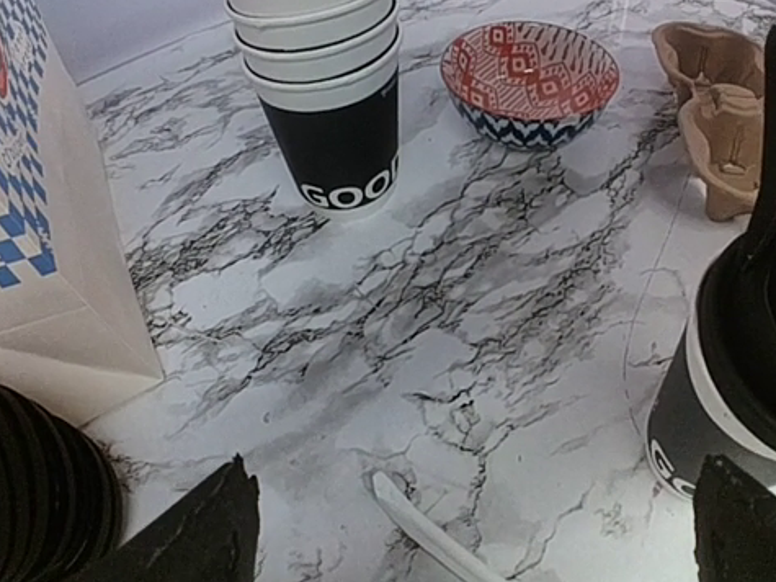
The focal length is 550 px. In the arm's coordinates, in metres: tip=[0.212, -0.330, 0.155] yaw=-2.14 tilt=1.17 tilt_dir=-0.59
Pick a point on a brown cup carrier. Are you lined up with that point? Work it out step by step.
Brown cup carrier: at (711, 64)
Where the gripper would land if lowered vertically: (466, 569)
Offset right in the image ≈ 0.210 m
Offset up in the image ≈ 0.356 m
Image right, in the arm's axes = (cos(yaw), sin(yaw)) = (cos(-2.14), sin(-2.14)) = (-0.539, -0.842)
Image up, in the arm's axes = (-sin(yaw), cos(yaw)) = (0.842, -0.539)
Move = offset right × image right + offset up × image up = 0.210 × (-0.539, -0.842) + 0.356 × (0.842, -0.539) = (0.187, -0.369) m
New position = tip + move = (0.212, -0.330) + (0.187, -0.369) = (0.399, -0.699) m
Distance to move = √(0.187² + (-0.369)²) = 0.414 m
Lined up (within 0.02 m)? 0.414 ≥ 0.02, so no
